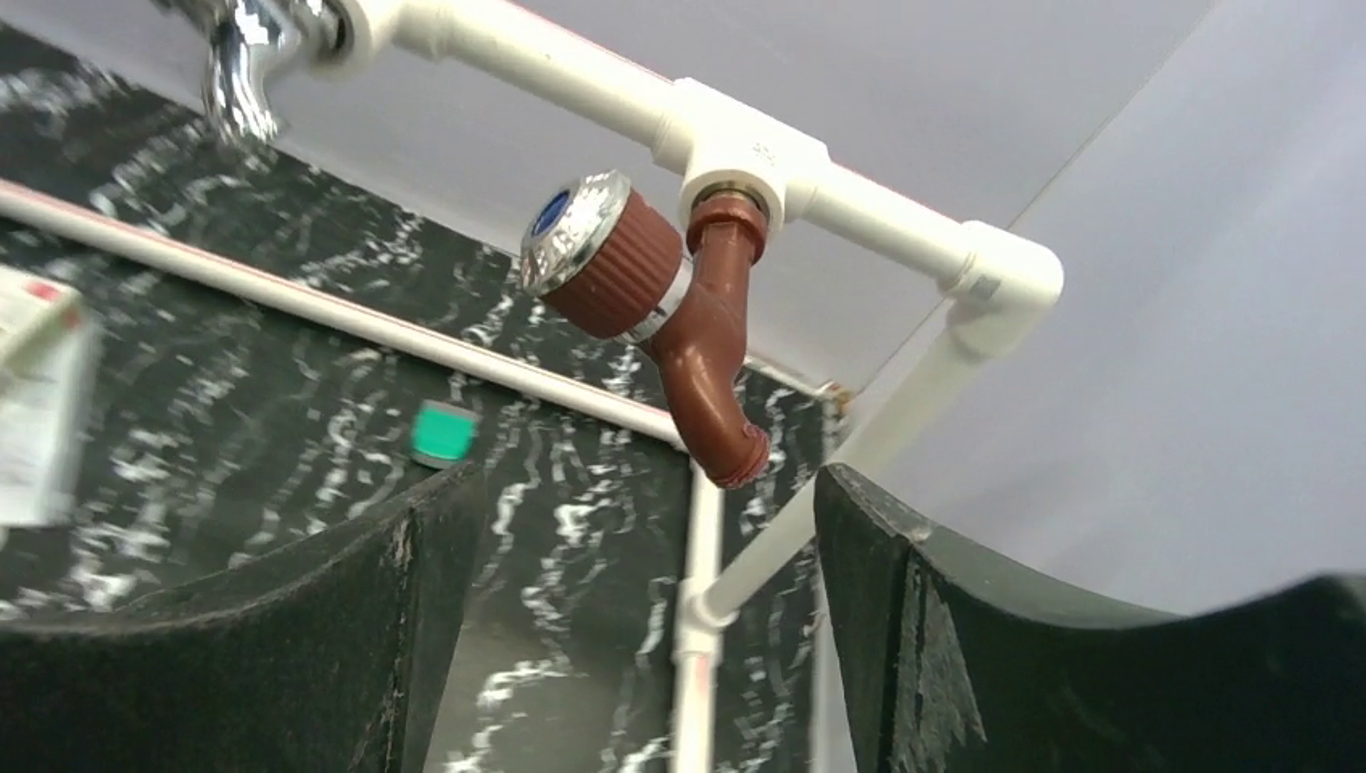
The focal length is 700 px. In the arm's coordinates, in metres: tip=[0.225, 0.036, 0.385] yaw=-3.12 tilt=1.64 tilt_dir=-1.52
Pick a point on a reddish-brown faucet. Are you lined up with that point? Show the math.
Reddish-brown faucet: at (709, 347)
Going straight down, the gripper lands: below the picture
Error right in the picture ≈ 0.016 m
Error up in the picture ≈ 0.047 m
Picture right, in the arm's axes = (cos(yaw), sin(yaw)) = (cos(-3.12), sin(-3.12)) = (-1.000, -0.022)
Picture up, in the arm's axes = (-sin(yaw), cos(yaw)) = (0.022, -1.000)
Move = error right × picture right + error up × picture up = 0.016 × (-1.000, -0.022) + 0.047 × (0.022, -1.000) = (-0.015, -0.047) m
Target = tip + move = (0.225, 0.036) + (-0.015, -0.047) = (0.210, -0.011) m
Distance to move = √((-0.015)² + (-0.047)²) = 0.049 m
Lined up (within 0.02 m)? 0.049 ≥ 0.02, so no
